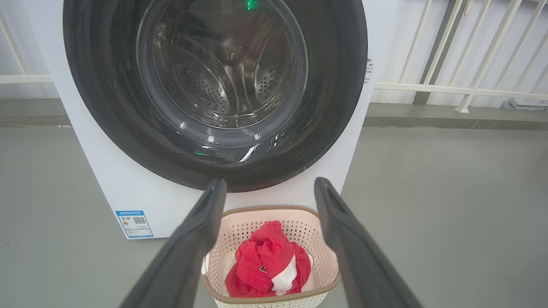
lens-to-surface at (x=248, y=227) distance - 594 millimeters
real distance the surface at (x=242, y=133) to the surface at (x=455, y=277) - 711 millimeters
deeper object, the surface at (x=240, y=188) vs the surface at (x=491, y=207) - the surface at (x=491, y=207)
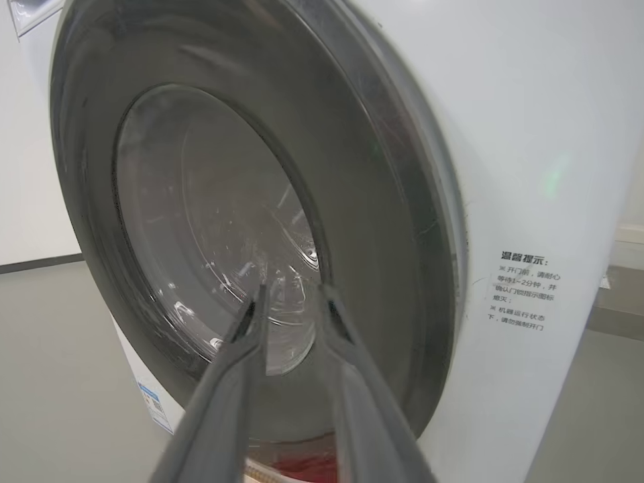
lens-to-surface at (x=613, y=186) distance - 168 millimeters
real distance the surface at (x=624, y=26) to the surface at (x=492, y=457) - 277 millimeters
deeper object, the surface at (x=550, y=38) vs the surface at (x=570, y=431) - the surface at (x=570, y=431)
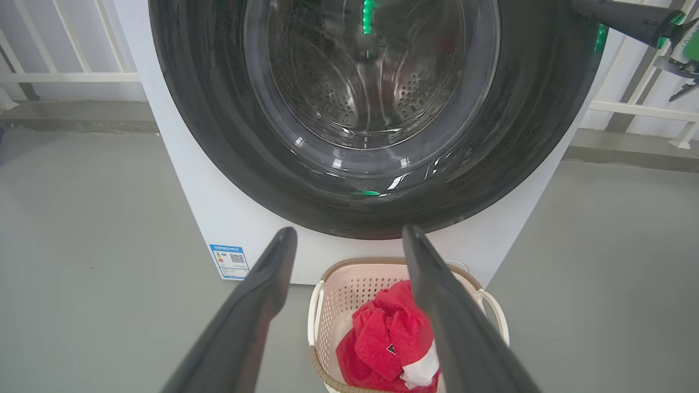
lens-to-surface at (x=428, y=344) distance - 378 millimeters
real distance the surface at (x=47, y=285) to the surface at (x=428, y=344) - 885 millimeters
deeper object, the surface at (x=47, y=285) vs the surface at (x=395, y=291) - the surface at (x=47, y=285)
